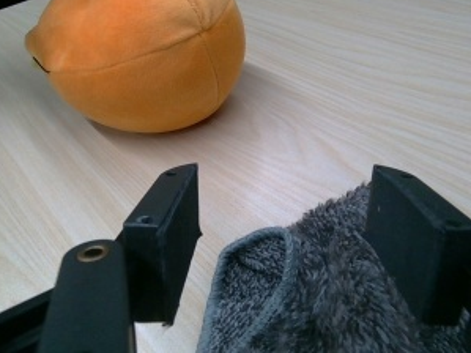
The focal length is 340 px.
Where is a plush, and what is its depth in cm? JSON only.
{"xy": [136, 40], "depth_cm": 18.4}
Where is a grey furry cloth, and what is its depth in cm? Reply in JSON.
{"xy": [304, 297], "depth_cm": 14.0}
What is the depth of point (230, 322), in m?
0.142
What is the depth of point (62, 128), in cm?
26.6
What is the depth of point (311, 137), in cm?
22.8
